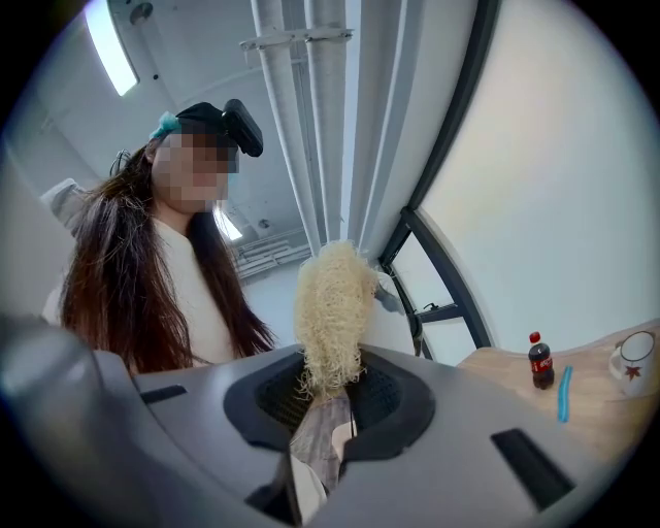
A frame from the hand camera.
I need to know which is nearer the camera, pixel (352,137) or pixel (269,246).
pixel (352,137)
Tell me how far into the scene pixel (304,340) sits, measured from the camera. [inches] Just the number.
3.5
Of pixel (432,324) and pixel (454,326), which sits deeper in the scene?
pixel (432,324)
